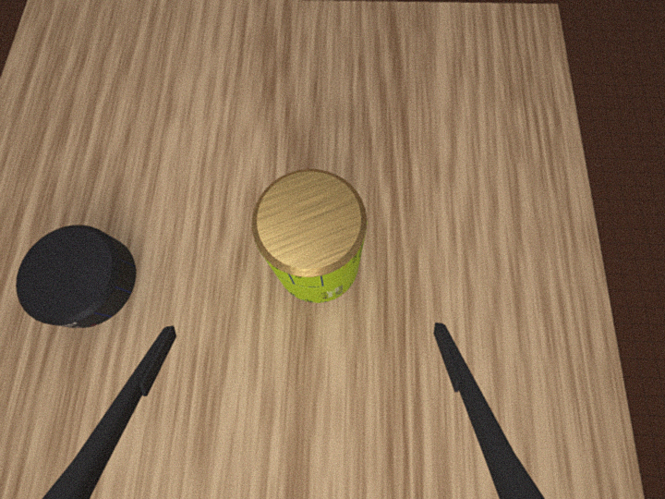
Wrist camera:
1. What's the 3D distance the surface at 465,101 to the can near 311,233 in m?
0.260
2. What distance is the can near 311,233 from the camera at in m?
0.238
3. Out of the surface at 538,30 and the surface at 322,244, which one is the farther away?
surface at 538,30
4. Work out which of the surface at 90,205 and the surface at 88,1 is closer to the camera.
surface at 90,205
5. Are the camera and the surface at 0,222 separated by more than 0.22m?
Yes.
6. Depth reading at the surface at 465,101 in m?
0.395
7. Measure the straight-line distance from the surface at 88,1 to the surface at 0,222. [m]
0.275
